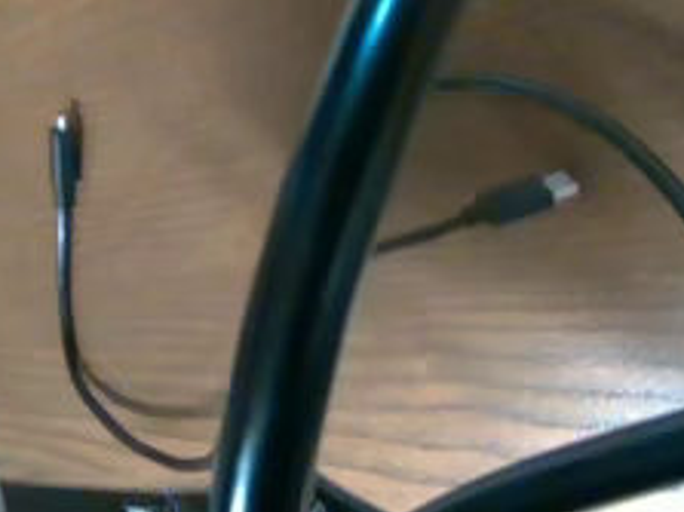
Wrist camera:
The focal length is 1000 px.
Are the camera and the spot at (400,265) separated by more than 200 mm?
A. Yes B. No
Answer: A
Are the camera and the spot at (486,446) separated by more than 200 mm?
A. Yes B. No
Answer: A
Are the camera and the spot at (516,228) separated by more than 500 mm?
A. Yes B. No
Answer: B
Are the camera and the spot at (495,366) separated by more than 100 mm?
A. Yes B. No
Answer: A
